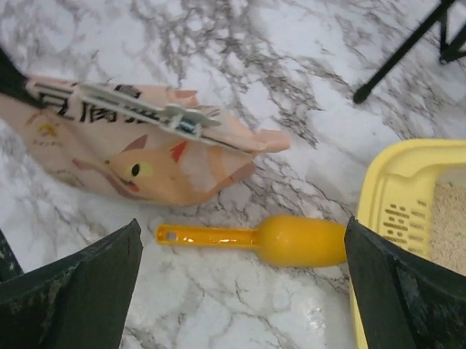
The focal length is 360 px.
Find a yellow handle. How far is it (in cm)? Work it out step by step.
Pixel: (168, 235)
Edge pixels: (155, 234), (255, 239)
Apparent span = √((255 − 155)² + (239 − 234)²) = 100 px
Actual span ≈ 11.2 cm
Distance from the camera = focal length × actual span / apparent span = 360 × 11.2 / 100 = 40.3 cm
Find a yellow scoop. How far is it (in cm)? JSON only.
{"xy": [286, 241], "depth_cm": 38.7}
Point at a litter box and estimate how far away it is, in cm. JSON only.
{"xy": [403, 174], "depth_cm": 34.6}
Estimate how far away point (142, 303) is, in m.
0.406
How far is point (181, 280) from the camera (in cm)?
41.4
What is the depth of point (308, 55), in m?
0.506
